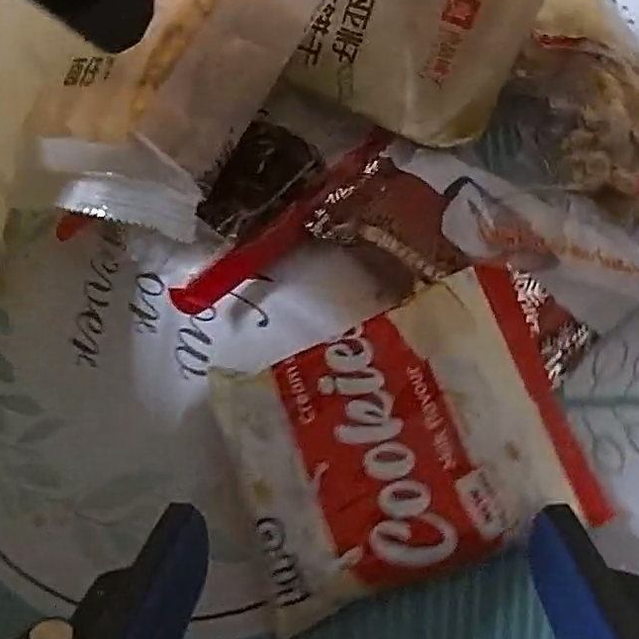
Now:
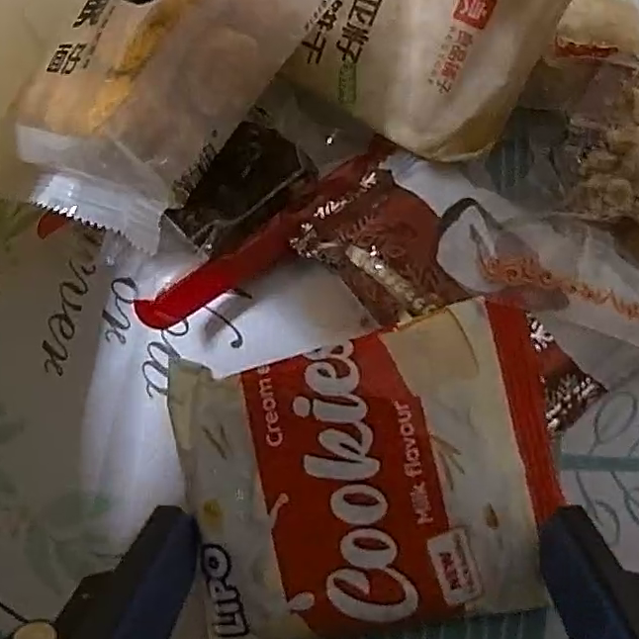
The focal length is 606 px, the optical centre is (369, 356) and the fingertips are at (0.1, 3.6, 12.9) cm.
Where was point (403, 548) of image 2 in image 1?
[435, 492]
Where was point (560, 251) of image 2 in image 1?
[549, 219]
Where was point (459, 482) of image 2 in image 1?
[476, 426]
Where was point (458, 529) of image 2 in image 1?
[482, 467]
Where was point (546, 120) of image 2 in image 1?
[529, 104]
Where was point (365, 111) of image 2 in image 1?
[363, 106]
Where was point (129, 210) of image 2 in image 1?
[162, 205]
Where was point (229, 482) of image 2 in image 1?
[272, 459]
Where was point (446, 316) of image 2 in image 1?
[446, 291]
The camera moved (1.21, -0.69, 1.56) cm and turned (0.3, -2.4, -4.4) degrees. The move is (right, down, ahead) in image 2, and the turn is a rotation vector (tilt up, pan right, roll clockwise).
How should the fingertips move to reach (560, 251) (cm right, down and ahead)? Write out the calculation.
Match in image 1: (549, 219)
Lens distortion: small
With the camera's turn undone = (549, 219) rotated by (-0.3, 2.4, 4.4) degrees = (587, 236)
Disparity in x = 587 − 560 = 27 px
Pixels from centre = 587 − 369 = 218 px
Depth = (focal length × move right − pixels from centre × move ahead) ÷ disparity = (606 × 1.21 − 218 × 1.56) ÷ 27 = (733.26 − 340.08) ÷ 27 = 393.18 ÷ 27 = 14.6 cm
Right of the camera ≈ 4.8 cm
Down from the camera ≈ -2.6 cm
Offset = (right, down, depth) − fingertips = (4.8, -2.6, 14.6) − (0.1, 3.6, 12.9) = (4.7, -6.2, 1.7) cm
Between the fingers? no
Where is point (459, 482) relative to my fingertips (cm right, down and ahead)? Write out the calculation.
Match in image 1: (476, 426)
Lens distortion: small
With the camera's turn undone = (476, 426) rotated by (-0.3, 2.4, 4.4) degrees = (497, 439)
Disparity in y = 439 − 482 = -43 px
Pixels from centre = 439 − 356 = 83 px
Depth = (focal length × move down − pixels from centre × move ahead) ÷ disparity = (606 × (-0.69) − 83 × 1.56) ÷ (-43) = (-418.14 − 129.48) ÷ (-43) = -547.62 ÷ (-43) = 12.7 cm
Right of the camera = (x − centre x) × depth ÷ focal length = (459 − 369) × 12.7 ÷ 606 = 1.9 cm
Down from the camera = (y − centre y) × depth ÷ focal length = (482 − 356) × 12.7 ÷ 606 = 2.6 cm
Offset = (right, down, depth) − fingertips = (1.9, 2.6, 12.7) − (0.1, 3.6, 12.9) = (1.8, -1.0, -0.2) cm
Between the fingers? yes
